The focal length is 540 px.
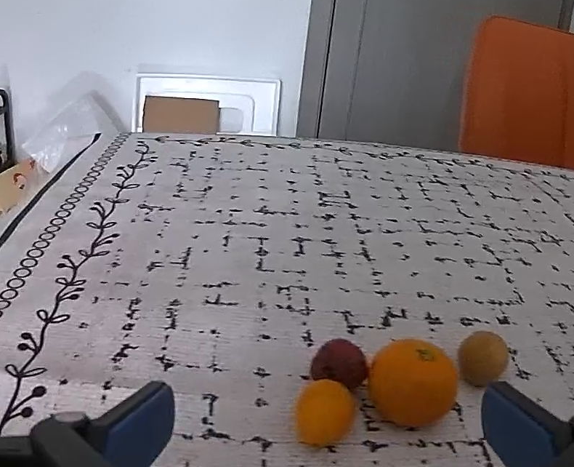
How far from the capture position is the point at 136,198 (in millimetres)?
387

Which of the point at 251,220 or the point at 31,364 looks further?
the point at 251,220

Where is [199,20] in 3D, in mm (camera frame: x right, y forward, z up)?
(-282, 1595, 669)

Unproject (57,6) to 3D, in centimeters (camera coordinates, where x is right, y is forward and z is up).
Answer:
(-75.8, 154.1, 74.1)

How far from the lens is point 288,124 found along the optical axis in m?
1.755

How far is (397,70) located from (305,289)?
153.1cm

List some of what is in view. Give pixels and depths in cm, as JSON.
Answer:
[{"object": "patterned tablecloth", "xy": [264, 241], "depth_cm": 34.2}, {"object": "dark red fruit", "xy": [338, 362], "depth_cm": 22.4}, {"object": "small orange fruit", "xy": [325, 413], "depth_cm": 19.7}, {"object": "brownish-green round fruit", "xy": [483, 357], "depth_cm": 23.4}]

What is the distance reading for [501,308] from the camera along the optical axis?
0.295 meters

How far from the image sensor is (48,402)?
0.205m

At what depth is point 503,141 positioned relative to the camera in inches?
28.68

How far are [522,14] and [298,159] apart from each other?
1506mm

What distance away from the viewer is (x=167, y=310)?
0.264 m

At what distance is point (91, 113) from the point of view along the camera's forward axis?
5.011 ft

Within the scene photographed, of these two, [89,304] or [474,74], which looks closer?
[89,304]

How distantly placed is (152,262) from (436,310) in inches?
6.43

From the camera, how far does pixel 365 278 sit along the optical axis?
309mm

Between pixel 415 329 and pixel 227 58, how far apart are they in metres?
1.530
